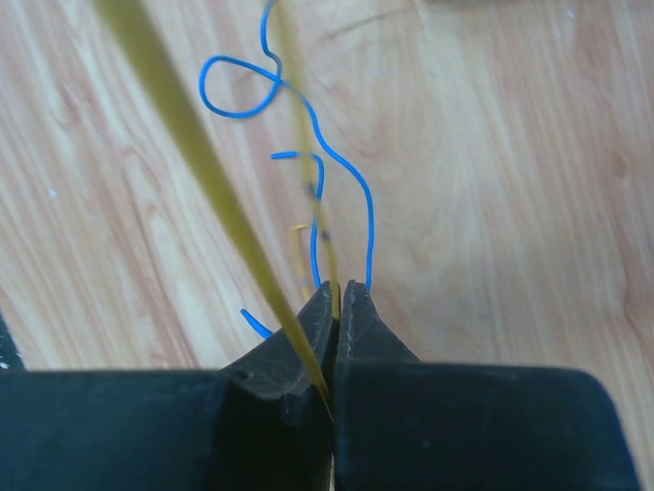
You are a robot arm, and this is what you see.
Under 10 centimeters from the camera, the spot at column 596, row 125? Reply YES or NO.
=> NO
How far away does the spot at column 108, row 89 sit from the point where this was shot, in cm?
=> 17.6 centimeters
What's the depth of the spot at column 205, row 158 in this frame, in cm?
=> 18.0 centimeters
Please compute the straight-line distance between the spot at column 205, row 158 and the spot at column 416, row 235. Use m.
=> 0.091 meters
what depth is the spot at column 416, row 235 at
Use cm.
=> 17.7 centimeters
